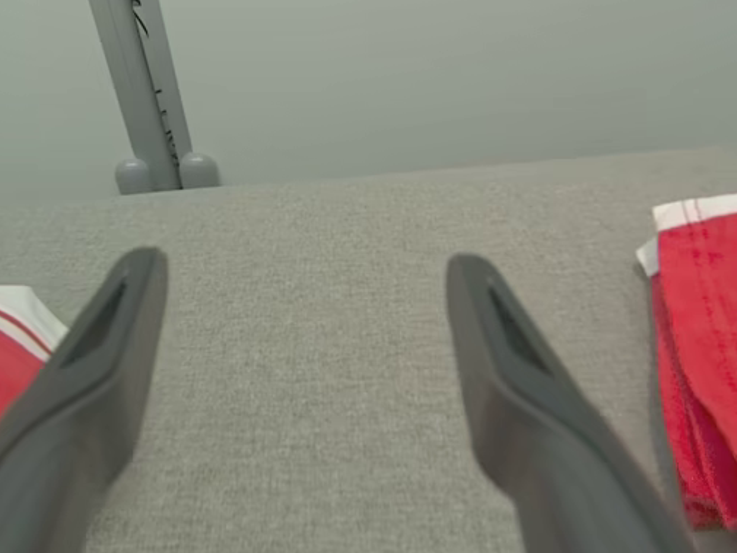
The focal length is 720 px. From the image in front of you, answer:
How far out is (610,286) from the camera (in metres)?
0.31

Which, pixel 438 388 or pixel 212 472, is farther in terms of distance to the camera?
pixel 438 388

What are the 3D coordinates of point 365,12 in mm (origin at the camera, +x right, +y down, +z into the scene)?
(-4, -239, 628)

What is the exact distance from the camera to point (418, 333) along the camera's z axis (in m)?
0.29

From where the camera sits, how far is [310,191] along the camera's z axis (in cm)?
41.0

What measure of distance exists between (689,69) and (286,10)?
1.220 ft

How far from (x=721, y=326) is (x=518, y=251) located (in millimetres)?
106

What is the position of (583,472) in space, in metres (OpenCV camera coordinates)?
(0.021, 0.019, 0.074)

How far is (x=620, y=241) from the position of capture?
0.34m

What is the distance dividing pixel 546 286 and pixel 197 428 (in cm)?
15.6

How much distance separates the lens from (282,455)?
0.808ft

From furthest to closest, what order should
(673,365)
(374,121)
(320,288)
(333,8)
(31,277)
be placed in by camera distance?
(374,121) → (333,8) → (31,277) → (320,288) → (673,365)

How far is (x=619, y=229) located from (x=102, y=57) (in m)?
0.52

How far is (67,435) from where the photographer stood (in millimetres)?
74

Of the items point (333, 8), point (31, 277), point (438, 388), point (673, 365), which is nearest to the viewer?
point (673, 365)

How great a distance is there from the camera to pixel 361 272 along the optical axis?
1.078 feet

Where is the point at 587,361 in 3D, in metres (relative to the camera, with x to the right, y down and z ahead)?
(0.081, 0.031, 0.274)

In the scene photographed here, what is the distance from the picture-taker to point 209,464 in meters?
0.24

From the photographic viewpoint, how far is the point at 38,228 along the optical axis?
39.9cm

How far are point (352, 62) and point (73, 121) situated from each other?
0.29 meters

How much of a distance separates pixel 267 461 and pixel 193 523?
0.03 m

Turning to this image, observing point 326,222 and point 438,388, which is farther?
point 326,222

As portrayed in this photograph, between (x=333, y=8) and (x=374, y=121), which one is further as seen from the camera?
(x=374, y=121)
